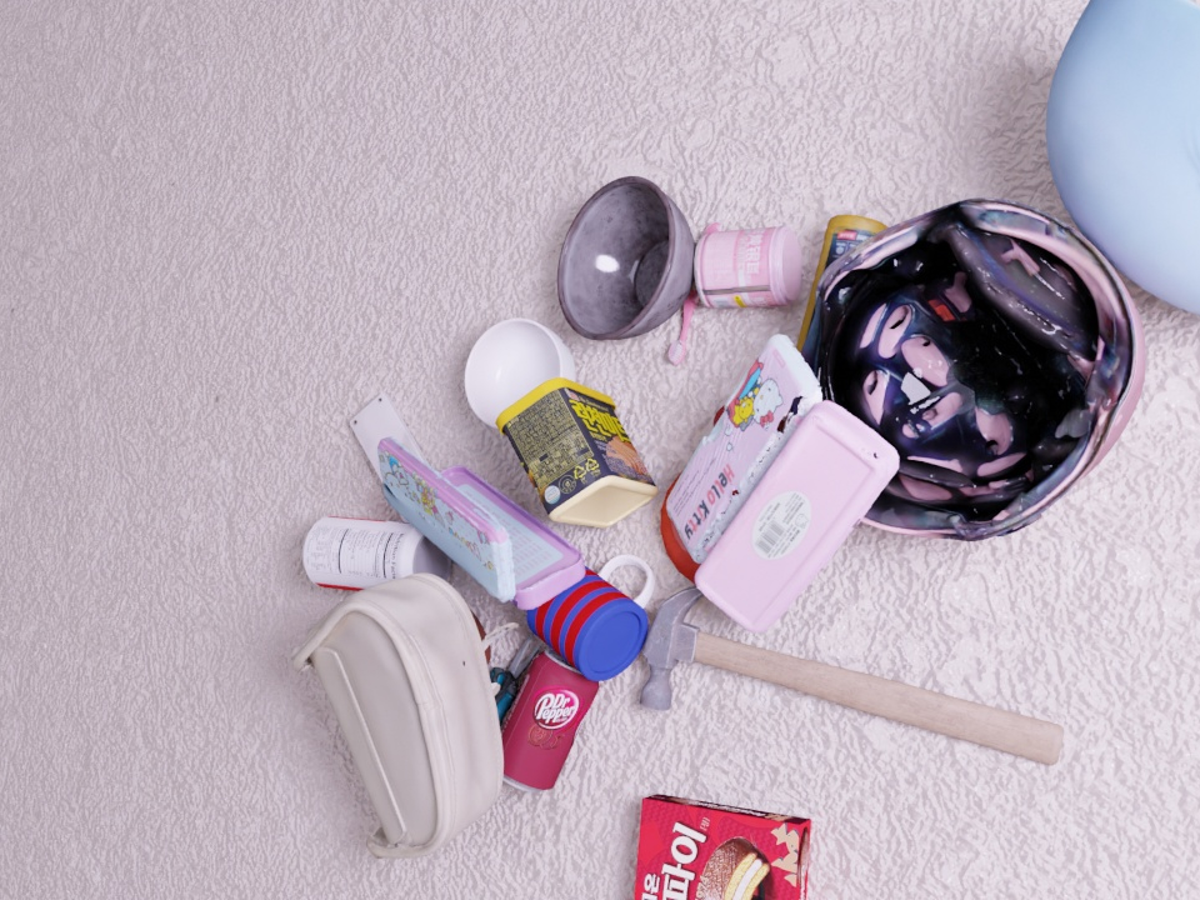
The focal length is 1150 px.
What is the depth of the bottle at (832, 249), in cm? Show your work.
Opposite edges: (873, 218), (796, 347)
Real span ≈ 12.3 cm
Span in the image = √((873 − 796)² + (347 − 218)²) = 150 px
Distance from the camera = focal length × real span ÷ span in the image = 1150 × 12.3 ÷ 150 = 94.3 cm
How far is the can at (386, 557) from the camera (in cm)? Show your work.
Opposite edges: (302, 551), (452, 562)
Real span ≈ 14.4 cm
Span in the image = √((452 − 302)² + (562 − 551)²) = 150 px
Distance from the camera = focal length × real span ÷ span in the image = 1150 × 14.4 ÷ 150 = 110.4 cm
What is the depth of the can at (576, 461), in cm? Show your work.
Opposite edges: (537, 386), (616, 523)
Real span ≈ 13.6 cm
Span in the image = √((616 − 537)² + (523 − 386)²) = 158 px
Distance from the camera = focal length × real span ÷ span in the image = 1150 × 13.6 ÷ 158 = 99.0 cm
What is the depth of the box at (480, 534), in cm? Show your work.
Opposite edges: (378, 442), (566, 589)
Real span ≈ 20.7 cm
Span in the image = √((566 − 378)² + (589 − 442)²) = 239 px
Distance from the camera = focal length × real span ÷ span in the image = 1150 × 20.7 ÷ 239 = 99.6 cm
